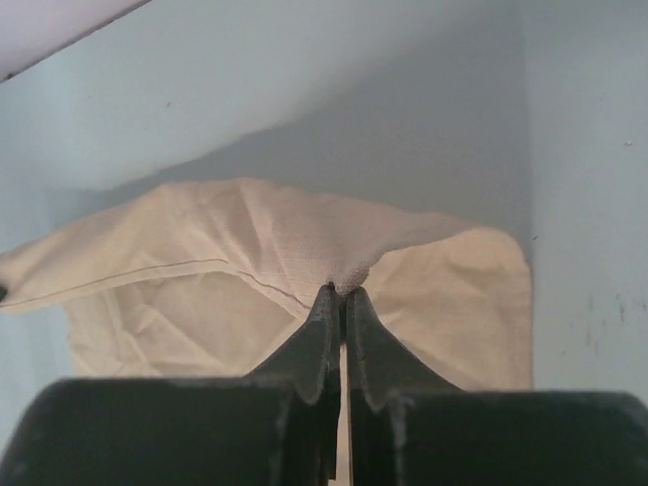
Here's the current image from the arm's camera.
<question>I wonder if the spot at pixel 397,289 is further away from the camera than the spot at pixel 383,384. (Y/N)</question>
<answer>Y</answer>
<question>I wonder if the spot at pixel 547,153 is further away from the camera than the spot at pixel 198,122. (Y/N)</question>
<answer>N</answer>
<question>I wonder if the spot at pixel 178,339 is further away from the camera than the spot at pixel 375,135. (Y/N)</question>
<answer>Y</answer>
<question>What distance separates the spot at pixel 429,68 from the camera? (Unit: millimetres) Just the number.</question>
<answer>244</answer>
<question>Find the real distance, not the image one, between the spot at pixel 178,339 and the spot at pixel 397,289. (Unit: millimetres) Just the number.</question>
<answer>222</answer>
